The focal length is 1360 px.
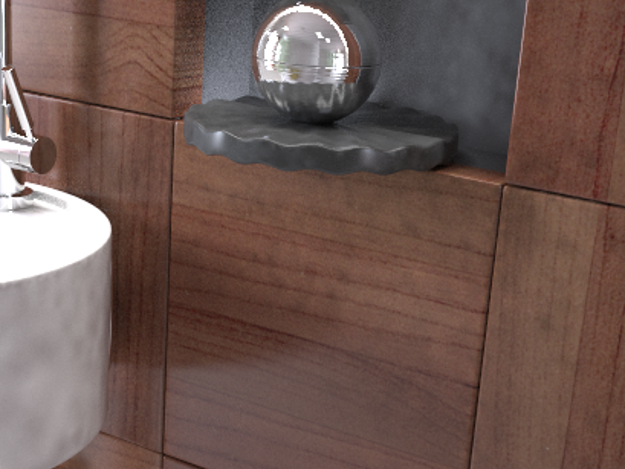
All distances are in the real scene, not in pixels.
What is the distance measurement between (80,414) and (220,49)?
1.17 ft

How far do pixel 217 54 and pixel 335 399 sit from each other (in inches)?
13.0

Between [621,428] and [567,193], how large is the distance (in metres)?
0.18

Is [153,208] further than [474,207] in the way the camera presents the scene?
Yes

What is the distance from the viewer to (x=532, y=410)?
1040 mm

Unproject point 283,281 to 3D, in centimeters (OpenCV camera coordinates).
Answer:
(-2, 4, 115)

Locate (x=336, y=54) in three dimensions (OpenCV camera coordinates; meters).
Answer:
(0.02, -0.13, 1.03)

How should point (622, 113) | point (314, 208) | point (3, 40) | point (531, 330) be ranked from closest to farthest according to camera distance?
point (622, 113) → point (531, 330) → point (314, 208) → point (3, 40)

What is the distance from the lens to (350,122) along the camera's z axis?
1.10 metres

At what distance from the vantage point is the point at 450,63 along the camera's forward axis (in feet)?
3.81

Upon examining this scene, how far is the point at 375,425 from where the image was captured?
1.12 meters

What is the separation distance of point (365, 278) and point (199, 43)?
0.26 meters

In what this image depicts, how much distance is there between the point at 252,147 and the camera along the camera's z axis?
1.01m

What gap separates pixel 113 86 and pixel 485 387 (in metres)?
0.43

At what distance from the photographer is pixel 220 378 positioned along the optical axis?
47.7 inches

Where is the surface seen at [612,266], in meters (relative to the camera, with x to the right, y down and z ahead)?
(0.22, 0.02, 0.98)

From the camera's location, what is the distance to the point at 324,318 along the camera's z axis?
44.7 inches

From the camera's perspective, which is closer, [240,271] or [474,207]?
[474,207]

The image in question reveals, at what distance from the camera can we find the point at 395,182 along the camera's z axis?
1073 millimetres

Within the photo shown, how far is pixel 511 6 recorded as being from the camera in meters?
1.12

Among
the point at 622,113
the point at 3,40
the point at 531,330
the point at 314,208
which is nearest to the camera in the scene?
the point at 622,113

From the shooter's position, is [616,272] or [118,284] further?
[118,284]

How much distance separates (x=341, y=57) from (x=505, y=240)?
18 centimetres
